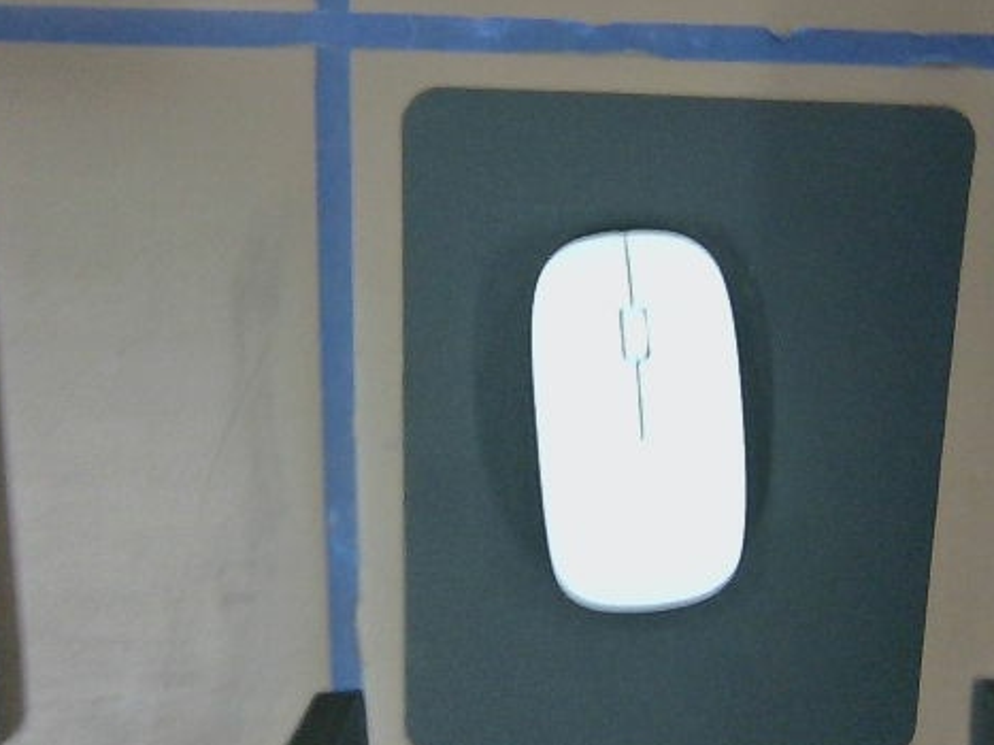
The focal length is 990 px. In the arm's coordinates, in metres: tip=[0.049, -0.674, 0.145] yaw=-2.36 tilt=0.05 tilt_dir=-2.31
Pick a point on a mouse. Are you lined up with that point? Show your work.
Mouse: pixel (639, 424)
Spot straight below the gripper: (613, 510)
Gap right in the image ~ 0.008 m
Gap up in the image ~ 0.025 m
Image right, in the arm's axes = (cos(yaw), sin(yaw)) = (cos(-2.36), sin(-2.36)) = (-0.710, -0.704)
Image up, in the arm's axes = (-sin(yaw), cos(yaw)) = (0.704, -0.710)
Move = gap right * image right + gap up * image up = 0.008 * (-0.710, -0.704) + 0.025 * (0.704, -0.710) = (0.012, -0.023) m
New position = tip + move = (0.049, -0.674) + (0.012, -0.023) = (0.061, -0.697) m
Distance to move = sqrt(0.012**2 + (-0.023)**2) = 0.026 m
Lined up (within 0.02 m)? 0.026 >= 0.02, so no
